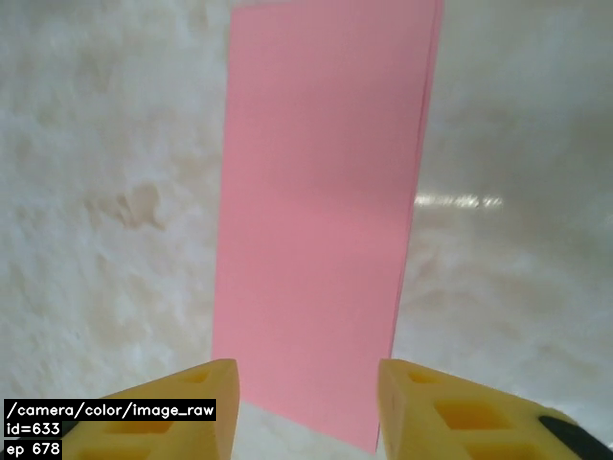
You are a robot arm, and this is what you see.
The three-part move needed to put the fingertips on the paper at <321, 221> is 0.6 centimetres right, 0.6 centimetres up and 8.1 centimetres forward.
